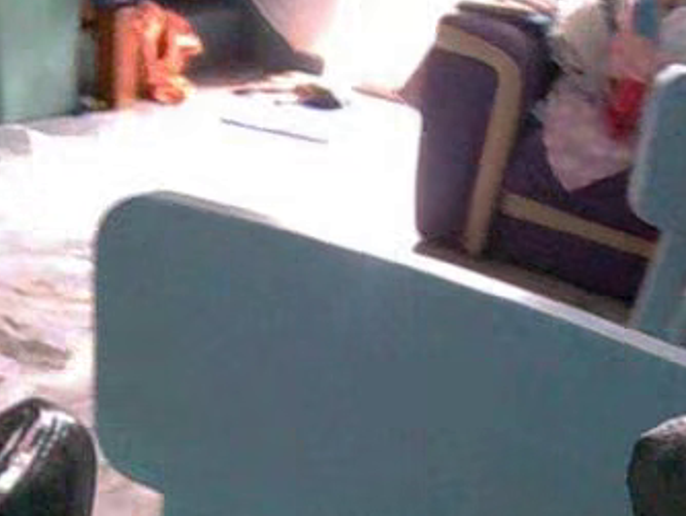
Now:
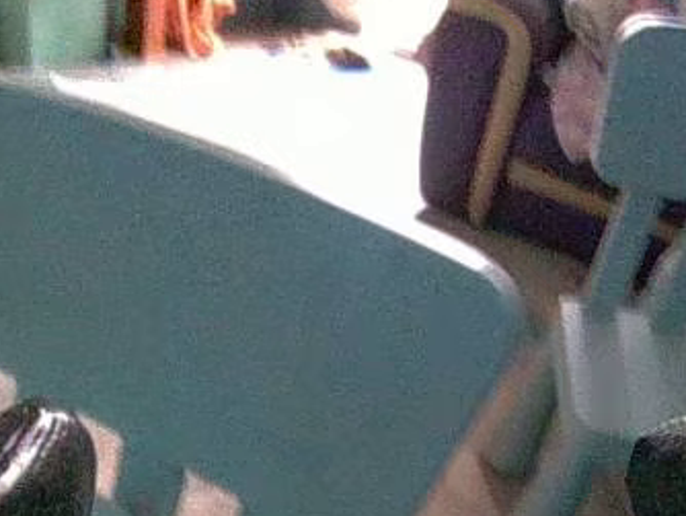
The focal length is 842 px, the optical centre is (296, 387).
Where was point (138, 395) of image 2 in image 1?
[308, 507]
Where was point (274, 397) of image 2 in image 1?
[467, 505]
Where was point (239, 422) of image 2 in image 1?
out of view
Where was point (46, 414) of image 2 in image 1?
on the gripper
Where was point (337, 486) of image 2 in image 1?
out of view
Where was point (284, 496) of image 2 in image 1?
out of view
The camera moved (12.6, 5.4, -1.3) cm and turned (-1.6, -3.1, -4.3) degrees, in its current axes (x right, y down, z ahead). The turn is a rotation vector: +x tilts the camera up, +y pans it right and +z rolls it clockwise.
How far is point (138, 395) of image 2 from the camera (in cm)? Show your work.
Match in image 1: (308, 507)
Lens distortion: small
With the camera's turn undone = (308, 507) rotated by (1.6, 3.1, 4.3) degrees = (345, 486)
Parallax in x = 345 - 138 = 207 px
Pixels from centre = 345 - 296 = 49 px
Depth = (focal length * move right - pixels from centre * move ahead) / parallax = (842 * 12.6 - 49 * (-1.3)) / 207 = (10609.2 - (-63.7)) / 207 = 10672.9 / 207 = 51.6 cm
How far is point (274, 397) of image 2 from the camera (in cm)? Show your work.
Match in image 1: (467, 505)
Lens distortion: small
With the camera's turn undone = (467, 505) rotated by (1.6, 3.1, 4.3) degrees = (506, 497)
Parallax in x = 506 - 274 = 232 px
Pixels from centre = 506 - 296 = 210 px
Depth = (focal length * move right - pixels from centre * move ahead) / parallax = (842 * 12.6 - 210 * (-1.3)) / 232 = (10609.2 - (-273)) / 232 = 10882.2 / 232 = 46.9 cm
